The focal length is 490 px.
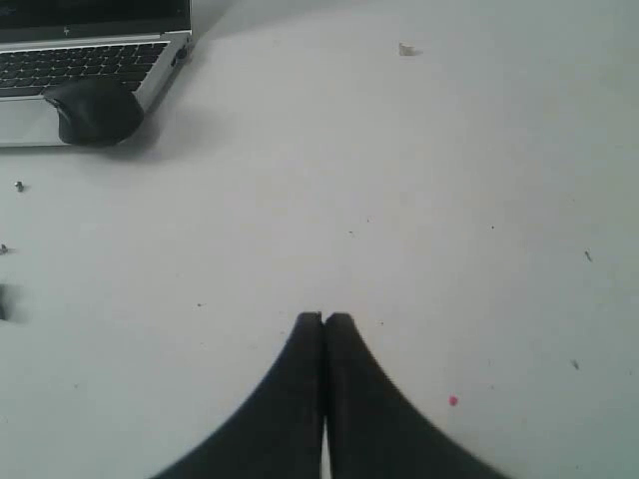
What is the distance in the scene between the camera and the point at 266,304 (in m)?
0.288

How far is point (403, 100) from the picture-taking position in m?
0.438

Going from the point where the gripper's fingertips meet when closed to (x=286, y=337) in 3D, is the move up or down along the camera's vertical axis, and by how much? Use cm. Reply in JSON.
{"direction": "down", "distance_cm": 3.4}

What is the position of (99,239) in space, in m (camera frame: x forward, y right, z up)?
(0.346, -0.153, -0.015)

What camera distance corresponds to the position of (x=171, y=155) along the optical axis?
0.412 metres

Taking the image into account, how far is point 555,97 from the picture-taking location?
0.416 meters

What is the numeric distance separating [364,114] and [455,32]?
18.2cm

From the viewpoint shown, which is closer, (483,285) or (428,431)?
(428,431)

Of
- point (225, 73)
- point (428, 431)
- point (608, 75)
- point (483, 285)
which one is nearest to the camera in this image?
point (428, 431)

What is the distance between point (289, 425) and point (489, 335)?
21.3 cm

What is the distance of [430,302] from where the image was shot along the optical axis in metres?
0.278

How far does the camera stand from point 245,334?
275 millimetres

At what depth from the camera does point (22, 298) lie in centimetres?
31.4

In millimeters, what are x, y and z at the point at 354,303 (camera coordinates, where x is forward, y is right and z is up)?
(283, 22, -50)

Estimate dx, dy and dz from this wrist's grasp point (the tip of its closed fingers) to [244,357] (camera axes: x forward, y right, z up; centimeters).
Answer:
(14.5, -4.1, -4.4)

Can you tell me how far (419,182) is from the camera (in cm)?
35.4

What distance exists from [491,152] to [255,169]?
18.1 cm

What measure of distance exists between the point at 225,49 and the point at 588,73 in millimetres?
369

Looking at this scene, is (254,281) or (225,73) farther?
(225,73)

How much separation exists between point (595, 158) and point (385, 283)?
187 mm

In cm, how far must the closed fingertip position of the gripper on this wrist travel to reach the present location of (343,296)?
16.8

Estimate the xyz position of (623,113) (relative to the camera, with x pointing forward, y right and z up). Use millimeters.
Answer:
(388, 239, 81)

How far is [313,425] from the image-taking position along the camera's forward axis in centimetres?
7.2

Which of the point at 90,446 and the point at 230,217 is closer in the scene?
the point at 90,446

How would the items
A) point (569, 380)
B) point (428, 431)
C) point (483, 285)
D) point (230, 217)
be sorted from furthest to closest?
point (230, 217)
point (483, 285)
point (569, 380)
point (428, 431)

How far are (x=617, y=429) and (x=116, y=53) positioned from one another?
53.1 centimetres

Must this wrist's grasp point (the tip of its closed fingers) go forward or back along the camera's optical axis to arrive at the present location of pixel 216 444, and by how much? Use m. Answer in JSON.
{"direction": "back", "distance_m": 0.053}
